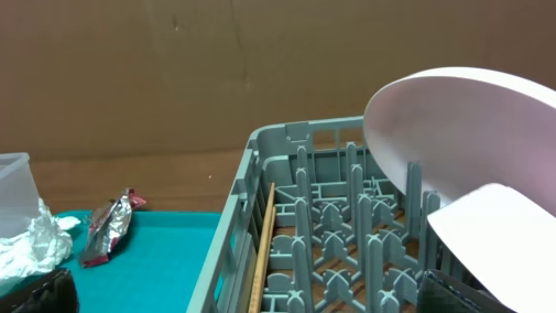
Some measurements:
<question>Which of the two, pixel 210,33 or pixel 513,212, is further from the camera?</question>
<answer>pixel 210,33</answer>
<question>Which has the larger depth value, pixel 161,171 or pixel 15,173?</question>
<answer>pixel 161,171</answer>
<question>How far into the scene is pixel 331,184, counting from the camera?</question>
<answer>44.5cm</answer>
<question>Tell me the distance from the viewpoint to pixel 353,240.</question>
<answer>36.8cm</answer>
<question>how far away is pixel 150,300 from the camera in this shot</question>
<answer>33.5cm</answer>
